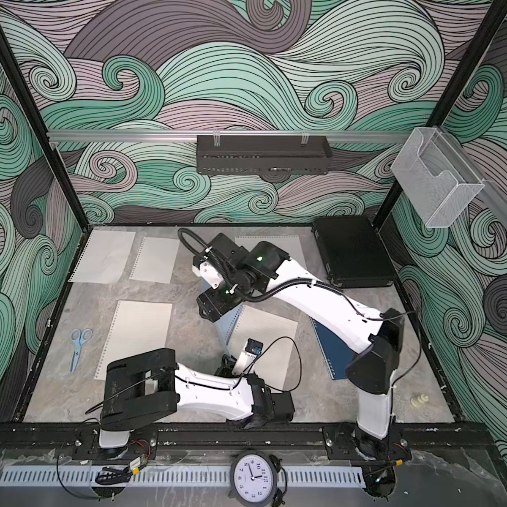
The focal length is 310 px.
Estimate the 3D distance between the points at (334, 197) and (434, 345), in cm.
59.1
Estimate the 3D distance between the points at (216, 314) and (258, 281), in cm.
16.9
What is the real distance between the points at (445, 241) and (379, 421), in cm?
59.9
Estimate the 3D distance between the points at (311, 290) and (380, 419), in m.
0.318
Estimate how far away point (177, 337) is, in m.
0.937
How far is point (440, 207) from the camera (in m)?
0.794
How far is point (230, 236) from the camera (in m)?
1.205
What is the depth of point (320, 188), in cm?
115.4
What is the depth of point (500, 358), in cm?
73.9
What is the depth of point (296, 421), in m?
0.784
